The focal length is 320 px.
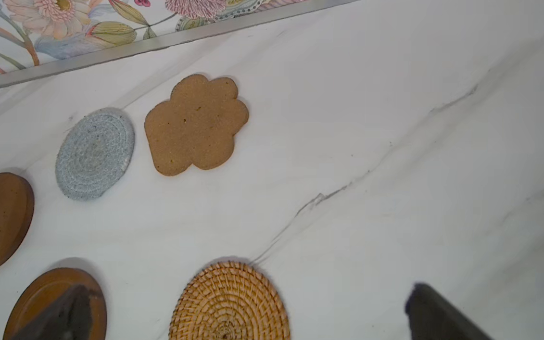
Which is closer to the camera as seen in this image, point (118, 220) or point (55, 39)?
point (118, 220)

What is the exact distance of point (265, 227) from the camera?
1.038 feet

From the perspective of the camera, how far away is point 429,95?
327 millimetres

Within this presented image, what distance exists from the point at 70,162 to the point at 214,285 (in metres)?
0.227

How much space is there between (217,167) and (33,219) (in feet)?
0.745

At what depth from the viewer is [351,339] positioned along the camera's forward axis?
0.281 meters

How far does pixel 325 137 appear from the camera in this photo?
33.4 cm

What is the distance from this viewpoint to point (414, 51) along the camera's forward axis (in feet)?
1.129

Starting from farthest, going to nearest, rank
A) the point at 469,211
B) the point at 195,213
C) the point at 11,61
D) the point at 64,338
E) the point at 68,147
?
the point at 11,61
the point at 68,147
the point at 195,213
the point at 469,211
the point at 64,338

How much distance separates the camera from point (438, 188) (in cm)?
30.2

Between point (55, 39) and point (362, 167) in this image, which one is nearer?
point (362, 167)

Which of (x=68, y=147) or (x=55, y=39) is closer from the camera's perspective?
(x=68, y=147)

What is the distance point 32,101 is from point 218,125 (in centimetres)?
29.5

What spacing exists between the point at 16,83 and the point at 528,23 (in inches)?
26.38

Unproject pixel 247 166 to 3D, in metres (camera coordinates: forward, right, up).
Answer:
(0.338, -0.027, 0.005)

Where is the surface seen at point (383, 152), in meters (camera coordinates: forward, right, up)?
(0.319, 0.105, 0.018)

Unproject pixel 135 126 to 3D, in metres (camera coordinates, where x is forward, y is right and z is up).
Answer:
(0.380, -0.168, 0.051)

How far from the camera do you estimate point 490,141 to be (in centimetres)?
30.5

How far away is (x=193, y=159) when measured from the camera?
345 millimetres

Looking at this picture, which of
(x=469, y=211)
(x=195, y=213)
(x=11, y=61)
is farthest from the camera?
(x=11, y=61)

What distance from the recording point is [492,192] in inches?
11.55

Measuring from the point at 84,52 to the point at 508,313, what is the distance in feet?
1.869

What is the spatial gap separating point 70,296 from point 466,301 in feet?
0.925
